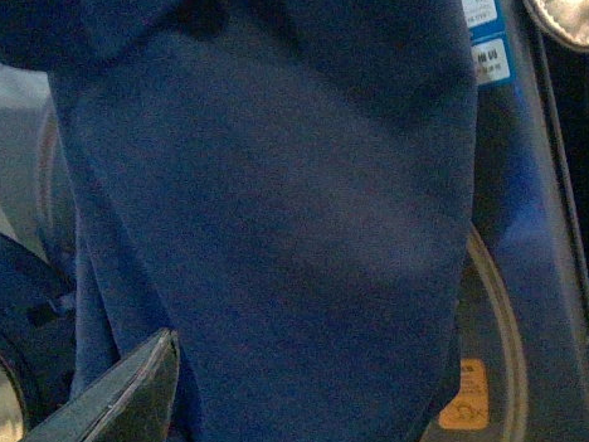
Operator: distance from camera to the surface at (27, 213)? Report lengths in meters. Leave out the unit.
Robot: 0.567
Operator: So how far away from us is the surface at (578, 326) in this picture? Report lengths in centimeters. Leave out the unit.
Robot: 27.7
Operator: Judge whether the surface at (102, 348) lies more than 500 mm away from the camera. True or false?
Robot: false
